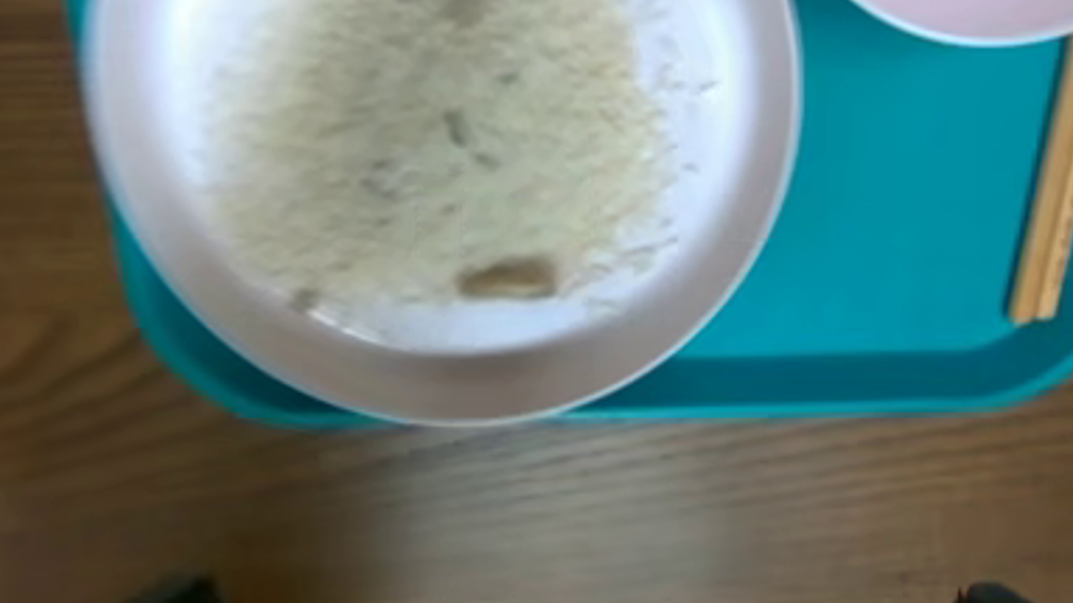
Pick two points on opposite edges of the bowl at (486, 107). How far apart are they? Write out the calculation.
Actual size ≈ 18.8 cm
Edges: (88, 107), (799, 107)
Apparent size = 799 − 88 = 711 px
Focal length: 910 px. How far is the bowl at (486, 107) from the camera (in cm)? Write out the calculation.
Depth = focal length × actual size / apparent size = 910 × 18.8 / 711 = 24.1 cm
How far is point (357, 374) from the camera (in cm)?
27.5
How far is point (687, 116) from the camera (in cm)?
26.0
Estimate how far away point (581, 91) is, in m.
0.252
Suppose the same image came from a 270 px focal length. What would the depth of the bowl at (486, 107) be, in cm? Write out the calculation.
Depth = focal length × actual size / apparent size = 270 × 18.8 / 711 = 7.1 cm
